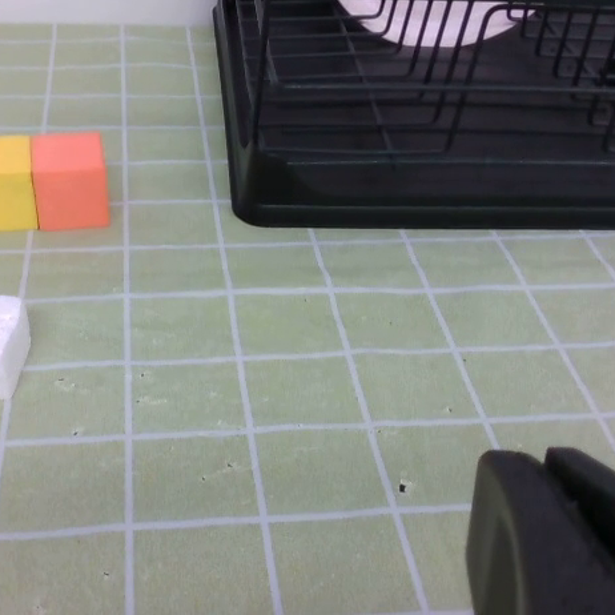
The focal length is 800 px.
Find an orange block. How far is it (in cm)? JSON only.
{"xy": [69, 168], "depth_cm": 40.4}
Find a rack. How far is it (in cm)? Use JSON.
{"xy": [522, 128], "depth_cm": 47.3}
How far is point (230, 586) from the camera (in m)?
0.277
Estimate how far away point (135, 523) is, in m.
0.293
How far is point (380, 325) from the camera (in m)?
0.377
